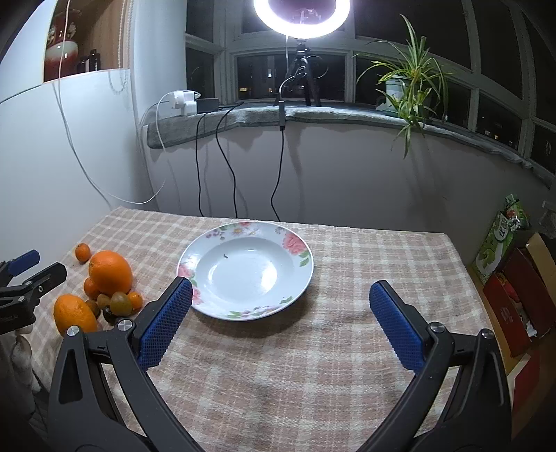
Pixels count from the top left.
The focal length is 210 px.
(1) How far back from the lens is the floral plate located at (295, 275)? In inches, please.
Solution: 10.4 inches
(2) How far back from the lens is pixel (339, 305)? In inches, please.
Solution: 9.5 inches
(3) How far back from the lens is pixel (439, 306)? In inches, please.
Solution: 8.5 inches
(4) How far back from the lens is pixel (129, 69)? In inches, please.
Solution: 15.6 inches
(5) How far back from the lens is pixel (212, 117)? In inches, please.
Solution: 18.7 inches
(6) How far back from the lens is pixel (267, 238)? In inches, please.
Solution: 12.8 inches
